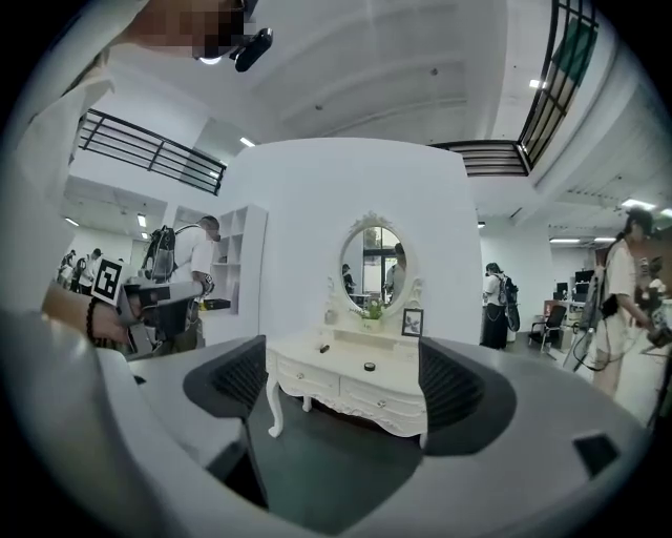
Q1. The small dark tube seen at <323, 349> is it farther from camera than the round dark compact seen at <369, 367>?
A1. Yes.

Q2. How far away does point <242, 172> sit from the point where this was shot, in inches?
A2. Approx. 94.8 inches.

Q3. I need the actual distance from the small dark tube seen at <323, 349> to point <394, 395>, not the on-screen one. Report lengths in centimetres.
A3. Approx. 44.5 centimetres.

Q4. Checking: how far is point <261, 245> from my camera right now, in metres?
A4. Approx. 1.723 metres.

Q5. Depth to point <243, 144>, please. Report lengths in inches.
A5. Approx. 150.0 inches.

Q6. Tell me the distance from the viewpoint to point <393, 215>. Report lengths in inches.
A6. Approx. 40.0 inches.

